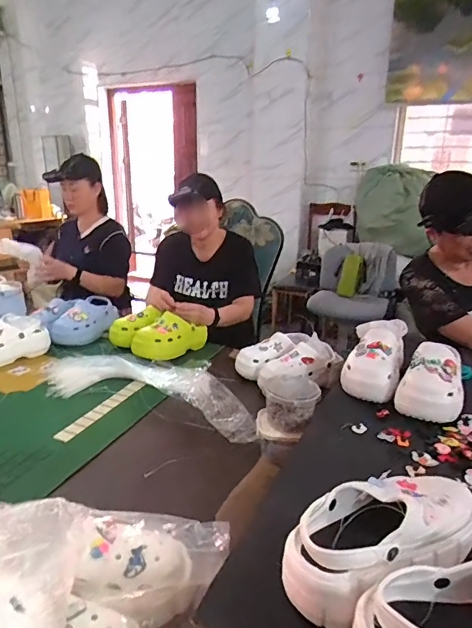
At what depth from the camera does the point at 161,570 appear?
0.538 meters

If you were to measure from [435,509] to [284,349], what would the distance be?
2.371 feet

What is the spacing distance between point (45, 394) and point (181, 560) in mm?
660

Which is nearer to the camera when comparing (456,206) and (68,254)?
(456,206)

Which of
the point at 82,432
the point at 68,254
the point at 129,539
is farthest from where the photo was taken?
the point at 68,254

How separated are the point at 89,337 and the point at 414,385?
0.975m

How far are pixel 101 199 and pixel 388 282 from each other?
68.43 inches

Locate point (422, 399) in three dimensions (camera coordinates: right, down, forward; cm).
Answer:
(33.6, 15.5, 79.2)

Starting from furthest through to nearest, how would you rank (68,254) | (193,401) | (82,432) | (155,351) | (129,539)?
(68,254) → (155,351) → (193,401) → (82,432) → (129,539)

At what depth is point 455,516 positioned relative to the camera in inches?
19.55

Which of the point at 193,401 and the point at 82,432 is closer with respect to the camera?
the point at 82,432

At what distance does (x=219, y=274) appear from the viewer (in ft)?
5.433

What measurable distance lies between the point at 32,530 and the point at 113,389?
2.301ft

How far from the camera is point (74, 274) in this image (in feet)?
5.794

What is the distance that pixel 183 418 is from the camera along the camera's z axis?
1003mm

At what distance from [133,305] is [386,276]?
4.917 ft

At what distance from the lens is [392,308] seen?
2.507m

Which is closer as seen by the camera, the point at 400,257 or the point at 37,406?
the point at 37,406

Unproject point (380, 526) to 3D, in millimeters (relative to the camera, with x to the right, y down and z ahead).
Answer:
(151, 223, 460)

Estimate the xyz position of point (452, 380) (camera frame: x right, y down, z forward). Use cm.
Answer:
(40.4, 12.4, 81.8)

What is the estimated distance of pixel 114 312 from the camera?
1.485 m

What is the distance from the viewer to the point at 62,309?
4.568 ft

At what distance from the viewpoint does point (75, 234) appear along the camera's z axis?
1963 millimetres
